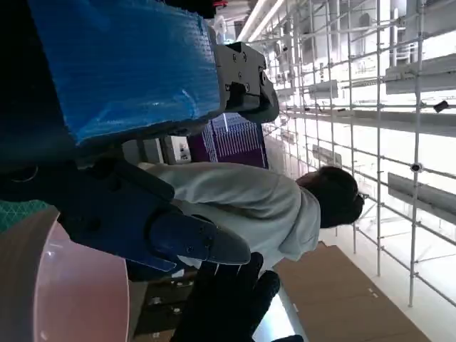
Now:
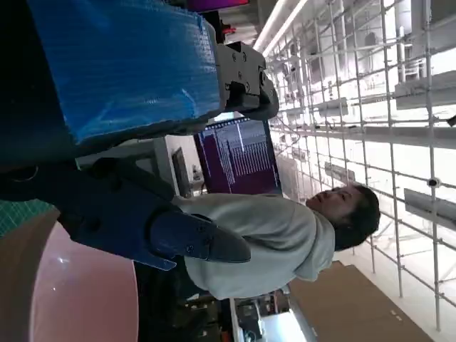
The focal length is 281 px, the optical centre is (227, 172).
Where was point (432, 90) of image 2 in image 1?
[421, 76]
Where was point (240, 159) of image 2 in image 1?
[228, 139]
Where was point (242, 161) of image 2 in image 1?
[230, 141]
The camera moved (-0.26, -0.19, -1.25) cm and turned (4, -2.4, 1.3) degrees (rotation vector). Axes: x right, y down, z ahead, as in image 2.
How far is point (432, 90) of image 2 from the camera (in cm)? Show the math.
In image 1: (421, 76)
Lens distortion: small
Without the rotation = (421, 76) rotated by (-4, 2.4, -1.3) degrees = (432, 90)
Disparity in x = 432 - 432 = 0 px, too small to triangulate
Estimated depth ≈ 259.7 cm
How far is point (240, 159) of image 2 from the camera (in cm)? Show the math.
In image 1: (228, 139)
Lens distortion: small
Without the rotation = (228, 139) rotated by (-4, 2.4, -1.3) degrees = (239, 159)
Disparity in x = 239 - 240 = -1 px, too small to triangulate
Estimated depth ≈ 131.5 cm
